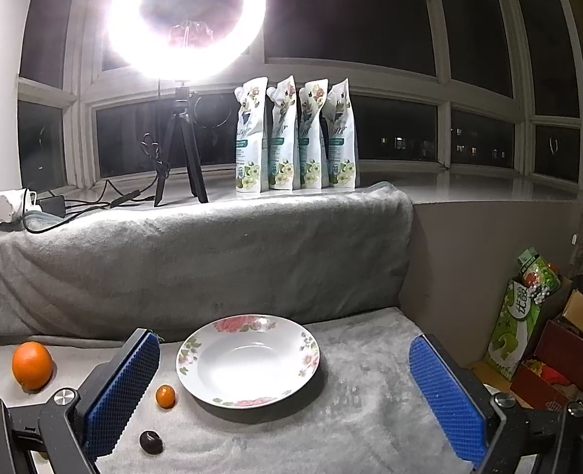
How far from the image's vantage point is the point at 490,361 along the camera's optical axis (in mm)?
624

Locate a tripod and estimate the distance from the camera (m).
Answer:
[181, 114], 0.451 m

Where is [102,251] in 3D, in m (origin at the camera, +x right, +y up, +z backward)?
(-0.256, -0.018, -0.353)

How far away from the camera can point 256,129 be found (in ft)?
1.772

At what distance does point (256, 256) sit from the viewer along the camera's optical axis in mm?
418

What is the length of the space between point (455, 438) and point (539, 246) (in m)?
0.780

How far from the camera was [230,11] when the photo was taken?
41.6 centimetres

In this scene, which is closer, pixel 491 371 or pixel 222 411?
pixel 222 411

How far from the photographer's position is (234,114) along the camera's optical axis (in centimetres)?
111.2

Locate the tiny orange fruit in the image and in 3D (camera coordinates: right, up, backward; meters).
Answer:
(165, 396), at (-0.145, -0.184, -0.294)

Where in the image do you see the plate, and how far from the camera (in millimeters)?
(249, 361), 376 millimeters

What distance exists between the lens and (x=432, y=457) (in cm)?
20.8

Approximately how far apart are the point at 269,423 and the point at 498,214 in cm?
57.2

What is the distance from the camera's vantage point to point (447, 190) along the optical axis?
62.6 centimetres

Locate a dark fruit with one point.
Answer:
[150,442]

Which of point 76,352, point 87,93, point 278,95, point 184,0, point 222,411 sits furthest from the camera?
point 87,93

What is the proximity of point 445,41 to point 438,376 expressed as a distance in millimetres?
1643

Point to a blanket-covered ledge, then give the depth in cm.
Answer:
(181, 257), 38.6 cm

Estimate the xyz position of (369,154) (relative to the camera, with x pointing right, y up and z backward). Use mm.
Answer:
(347, 369, -1283)

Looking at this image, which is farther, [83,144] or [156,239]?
[83,144]

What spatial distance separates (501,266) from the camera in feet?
1.863

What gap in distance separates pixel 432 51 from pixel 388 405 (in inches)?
60.42
